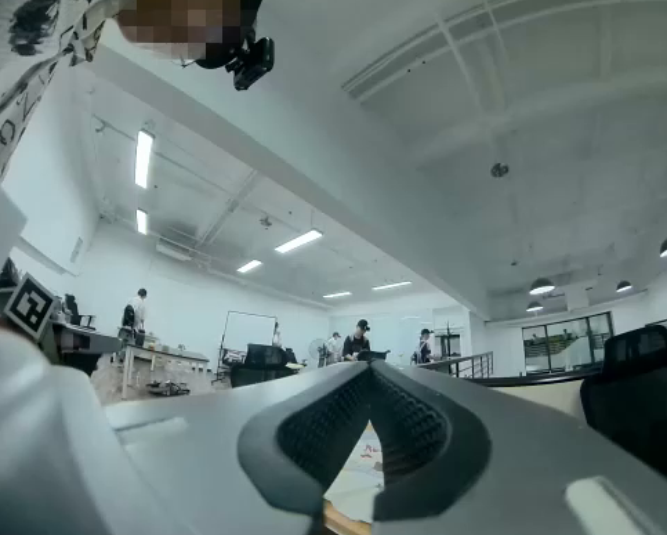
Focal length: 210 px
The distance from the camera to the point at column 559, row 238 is 3.02 metres.
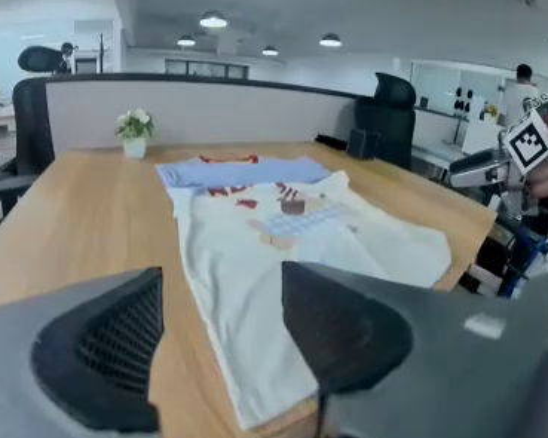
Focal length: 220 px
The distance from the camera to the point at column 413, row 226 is 0.47 metres.
